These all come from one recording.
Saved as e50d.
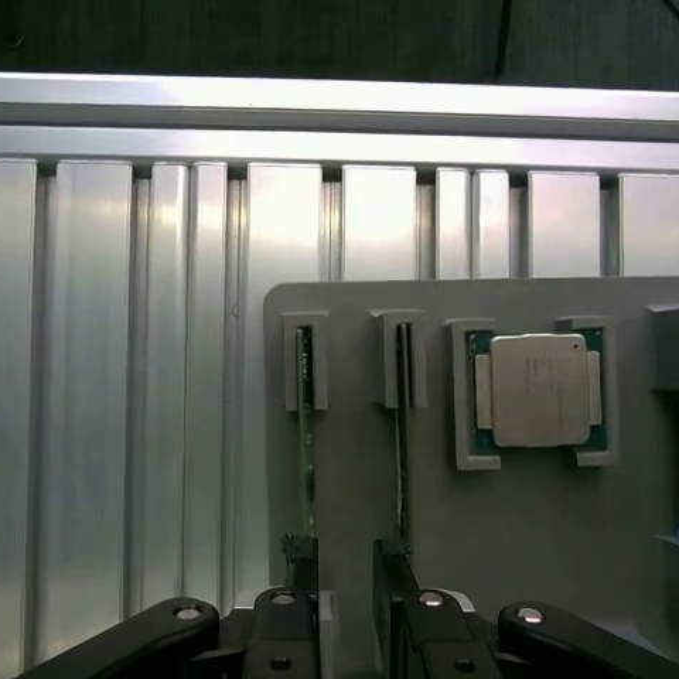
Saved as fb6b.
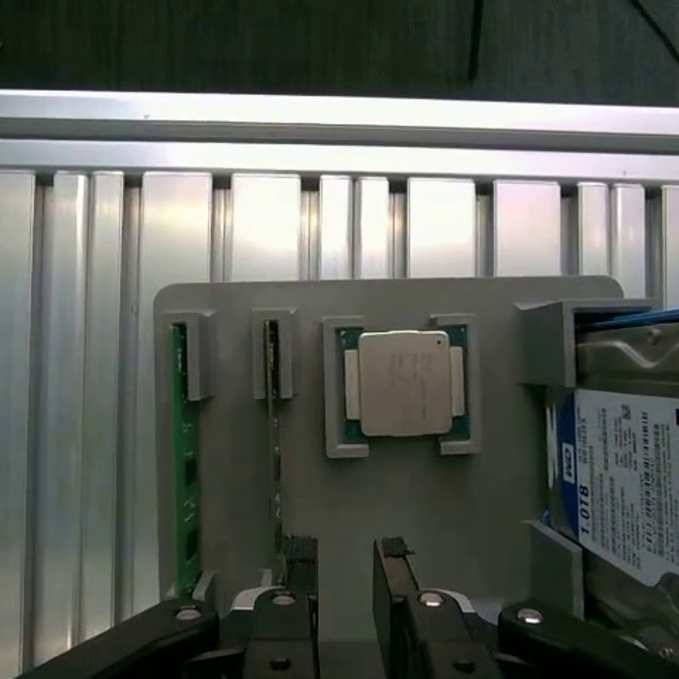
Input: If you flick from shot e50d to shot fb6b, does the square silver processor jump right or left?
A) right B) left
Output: B) left
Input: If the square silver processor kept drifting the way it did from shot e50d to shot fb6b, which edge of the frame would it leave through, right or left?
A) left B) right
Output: A) left
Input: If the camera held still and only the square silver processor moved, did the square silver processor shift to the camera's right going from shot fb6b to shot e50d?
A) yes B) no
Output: A) yes
